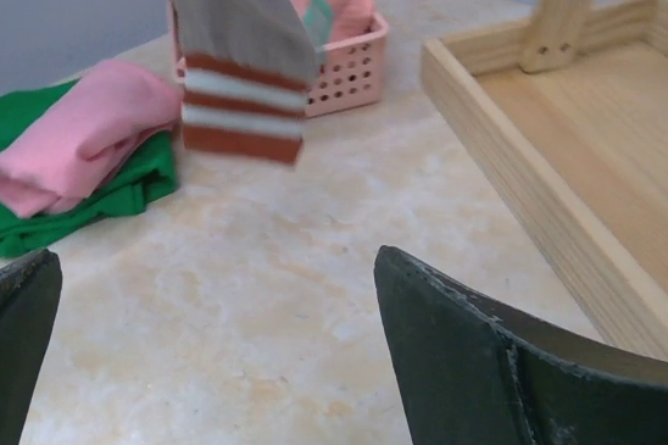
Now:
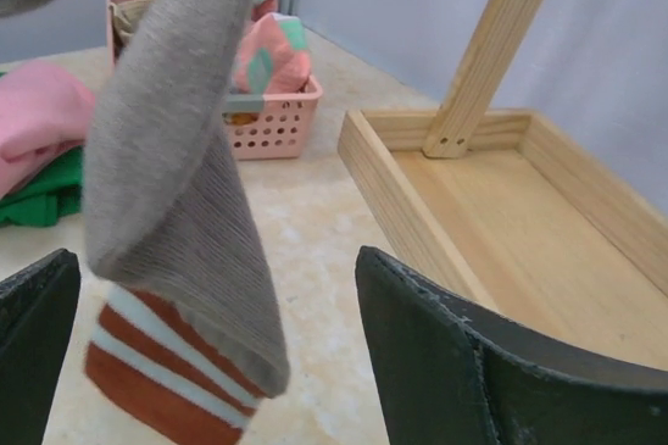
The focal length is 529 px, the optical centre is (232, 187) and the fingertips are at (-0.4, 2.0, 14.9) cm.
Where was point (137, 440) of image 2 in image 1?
[231, 404]
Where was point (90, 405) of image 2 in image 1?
[187, 375]
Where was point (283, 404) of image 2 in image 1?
[373, 358]
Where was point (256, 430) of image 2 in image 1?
[347, 386]
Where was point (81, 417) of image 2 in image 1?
[179, 386]
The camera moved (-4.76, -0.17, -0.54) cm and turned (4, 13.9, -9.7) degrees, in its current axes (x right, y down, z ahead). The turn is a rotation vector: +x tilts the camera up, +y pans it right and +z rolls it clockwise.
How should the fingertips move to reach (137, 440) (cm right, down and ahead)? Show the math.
Same point in image 1: (231, 404)
Lens distortion: small
Corrected for the turn = (231, 404) rotated by (-4, -13.9, 9.7) degrees = (55, 443)
Disparity in x = 55 − 137 = -82 px
Pixels from centre = 55 − 232 = -177 px
Depth = (focal length × move right − pixels from centre × move ahead) / disparity = (529 × (-4.76) − (-177) × (-0.54)) / (-82) = (-2518.04 − 95.58) / (-82) = -2613.62 / (-82) = 31.9 cm
Right of the camera = (x − centre x) × depth / focal length = (137 − 232) × 31.9 / 529 = -5.7 cm
Down from the camera = (y − centre y) × depth / focal length = (440 − 187) × 31.9 / 529 = 15.3 cm
From the fingertips = (right, down, depth) − fingertips = (-5.7, 15.3, 31.9) − (-0.4, 2.0, 14.9) = (-5.3, 13.3, 17.0) cm
Would the fingertips close on that exact spot? no
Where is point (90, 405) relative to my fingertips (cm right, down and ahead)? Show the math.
Same point in image 1: (187, 375)
Lens distortion: small
Corrected for the turn = (187, 375) rotated by (-4, -13.9, 9.7) degrees = (11, 408)
Disparity in x = 11 − 90 = -79 px
Pixels from centre = 11 − 232 = -221 px
Depth = (focal length × move right − pixels from centre × move ahead) / disparity = (529 × (-4.76) − (-221) × (-0.54)) / (-79) = (-2518.04 − 119.34) / (-79) = -2637.38 / (-79) = 33.4 cm
Right of the camera = (x − centre x) × depth / focal length = (90 − 232) × 33.4 / 529 = -9.0 cm
Down from the camera = (y − centre y) × depth / focal length = (405 − 187) × 33.4 / 529 = 13.8 cm
From the fingertips = (right, down, depth) − fingertips = (-9.0, 13.8, 33.4) − (-0.4, 2.0, 14.9) = (-8.6, 11.8, 18.5) cm
Would the fingertips close on that exact spot? no
